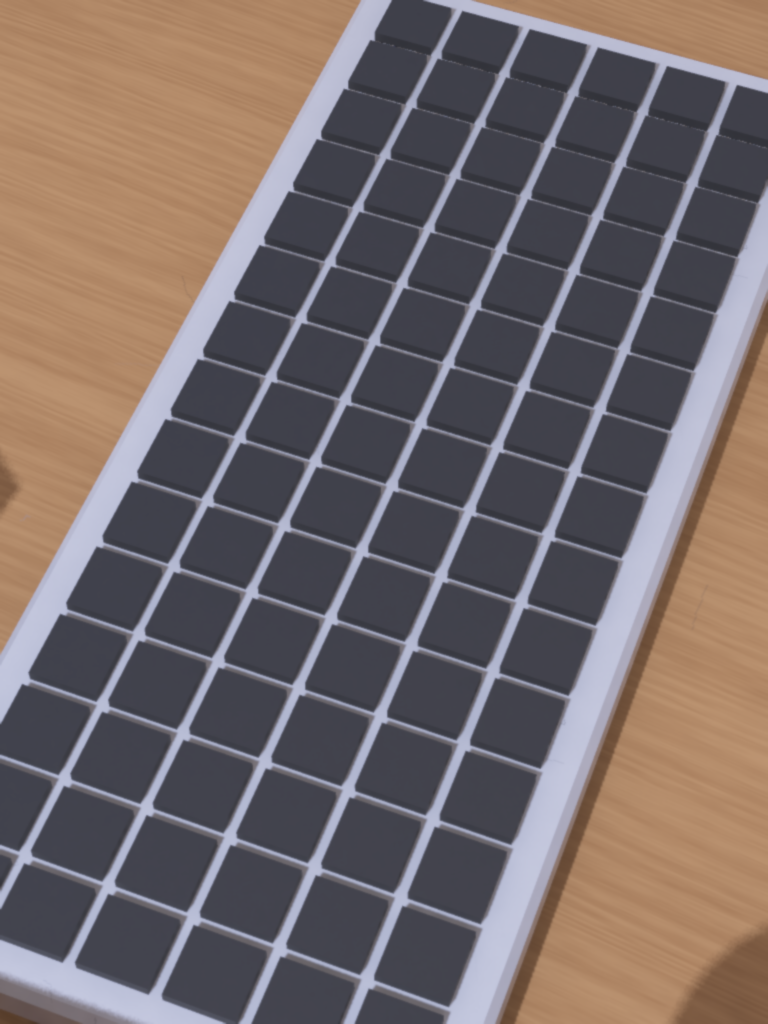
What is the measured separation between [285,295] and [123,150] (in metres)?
0.080

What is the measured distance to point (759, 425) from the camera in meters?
0.549

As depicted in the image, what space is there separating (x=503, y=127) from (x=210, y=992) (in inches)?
9.61

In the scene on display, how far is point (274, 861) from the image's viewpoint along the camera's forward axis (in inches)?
18.34

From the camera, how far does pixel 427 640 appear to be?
1.625ft

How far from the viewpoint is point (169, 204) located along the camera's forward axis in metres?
0.588

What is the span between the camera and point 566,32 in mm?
604

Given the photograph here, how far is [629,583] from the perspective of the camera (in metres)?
0.507

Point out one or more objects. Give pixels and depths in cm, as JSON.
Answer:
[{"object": "keyboard", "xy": [382, 537], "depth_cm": 51.0}]

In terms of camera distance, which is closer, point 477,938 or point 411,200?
point 477,938

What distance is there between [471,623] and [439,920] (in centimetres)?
7.1

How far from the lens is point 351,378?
1.769 feet

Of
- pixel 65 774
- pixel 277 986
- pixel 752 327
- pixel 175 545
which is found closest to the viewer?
pixel 277 986

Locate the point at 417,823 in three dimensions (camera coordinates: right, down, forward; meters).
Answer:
(0.007, 0.065, 0.471)

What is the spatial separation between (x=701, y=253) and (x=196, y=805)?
19.1 cm

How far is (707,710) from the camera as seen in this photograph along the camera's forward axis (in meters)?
0.505

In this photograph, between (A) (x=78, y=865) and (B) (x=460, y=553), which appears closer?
(A) (x=78, y=865)

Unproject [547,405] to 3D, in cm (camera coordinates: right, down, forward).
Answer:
(3.8, -2.5, 53.1)
